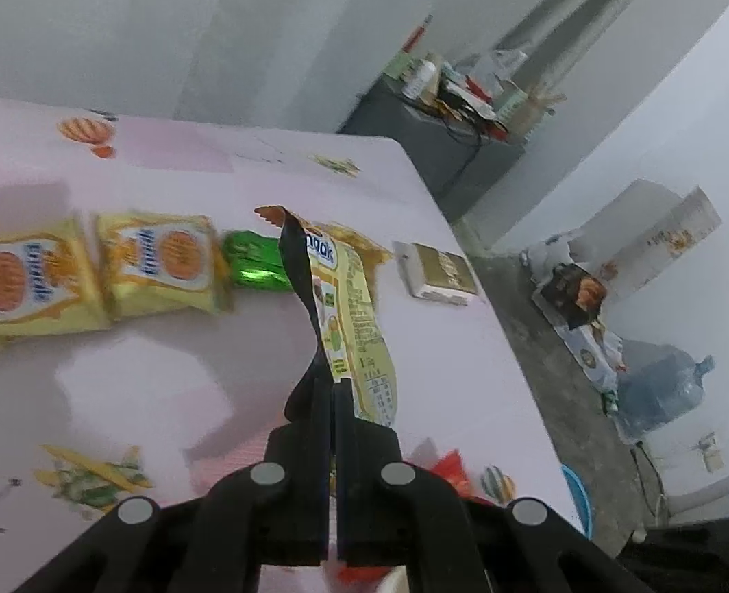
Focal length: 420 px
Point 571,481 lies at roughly 82.3 cm from the camera.
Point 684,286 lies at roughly 136.0 cm from the camera.
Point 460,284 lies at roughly 43.1 cm from the camera.
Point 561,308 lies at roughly 143.0 cm from the camera.
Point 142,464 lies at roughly 21.0 cm from the camera.
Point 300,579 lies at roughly 22.0 cm from the camera.
